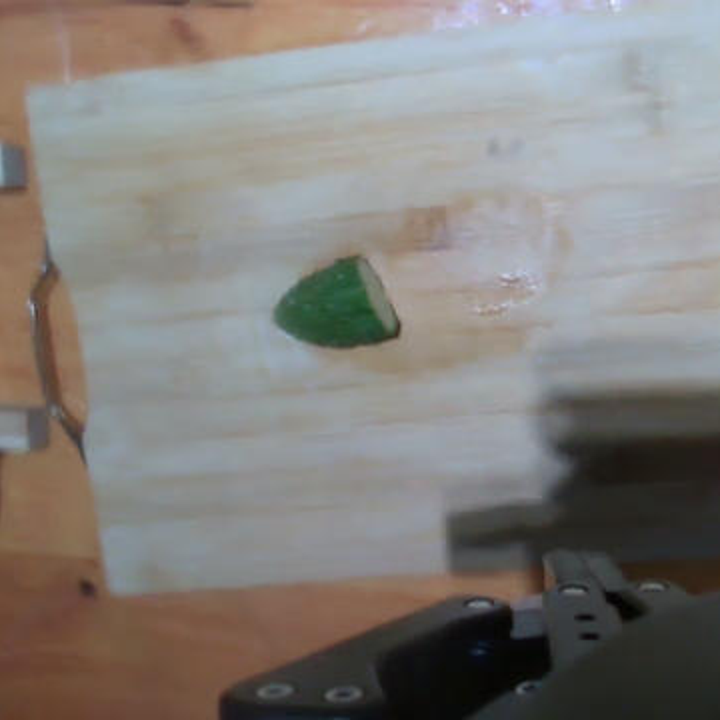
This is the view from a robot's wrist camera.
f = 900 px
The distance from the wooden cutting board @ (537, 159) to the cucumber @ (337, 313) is 11.0 cm.
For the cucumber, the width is 4.5 cm.
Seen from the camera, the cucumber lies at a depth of 37.7 cm.
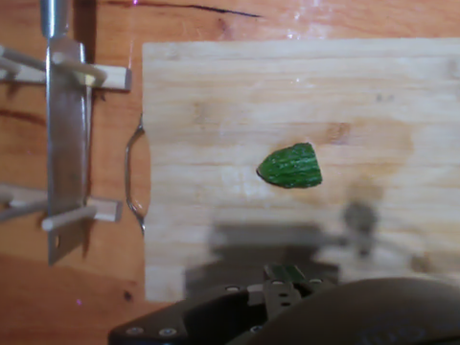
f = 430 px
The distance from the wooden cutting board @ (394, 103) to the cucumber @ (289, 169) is 11.1 cm.
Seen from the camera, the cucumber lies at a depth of 35.9 cm.
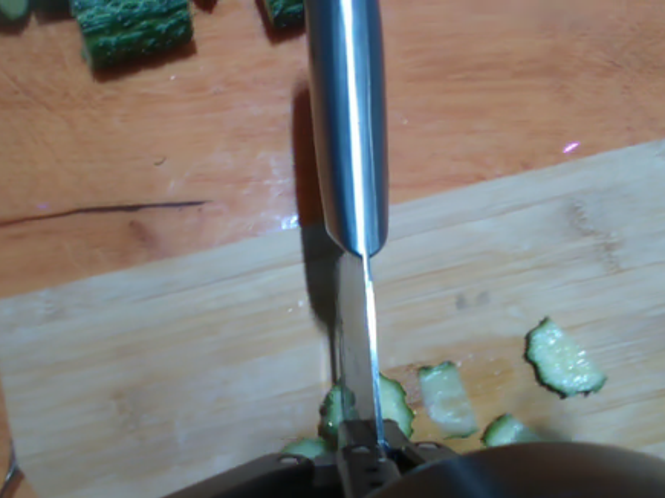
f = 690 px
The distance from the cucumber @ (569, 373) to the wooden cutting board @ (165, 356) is 17.7 cm.
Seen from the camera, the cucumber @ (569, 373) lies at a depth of 29.9 cm.
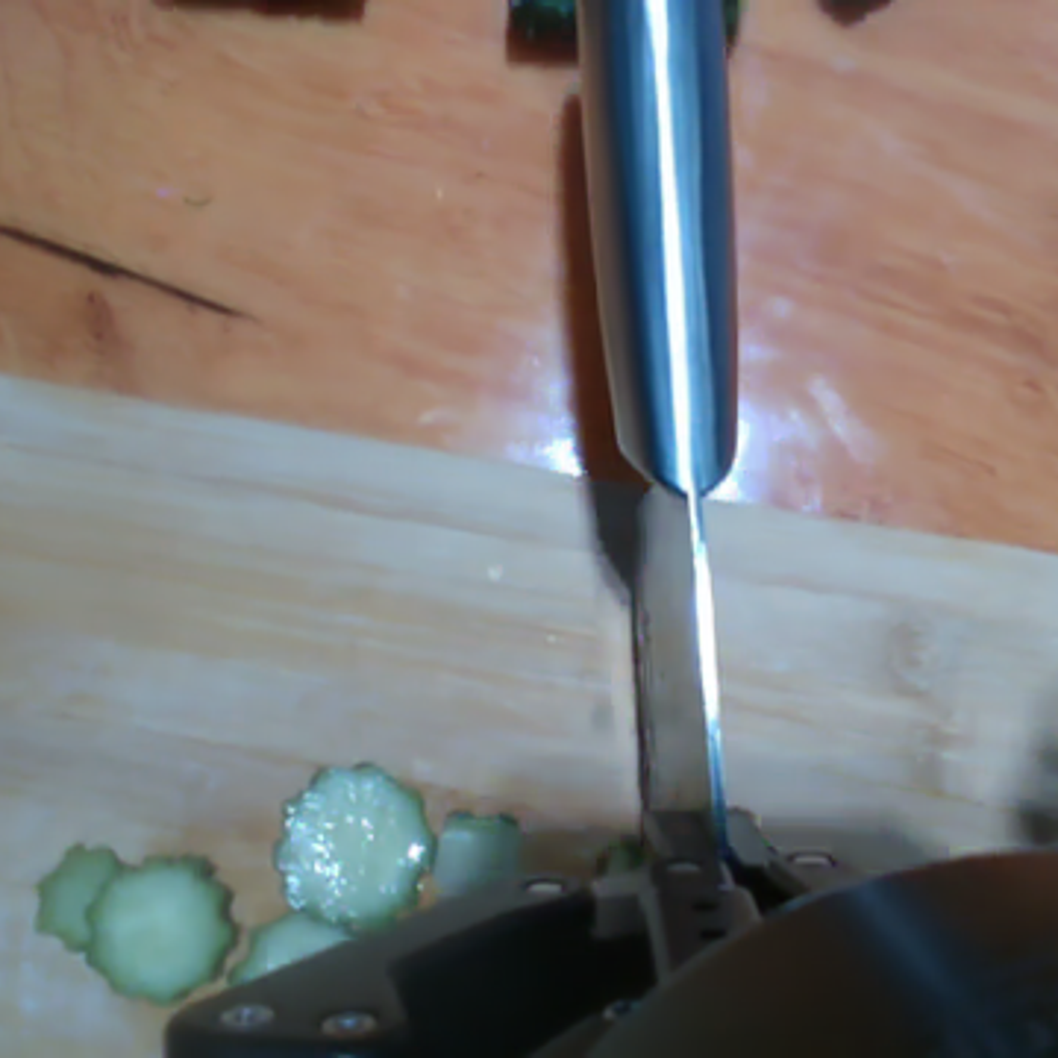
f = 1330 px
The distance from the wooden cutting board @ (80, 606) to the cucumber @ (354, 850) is 8.3 cm.
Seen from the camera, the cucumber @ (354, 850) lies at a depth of 28.7 cm.
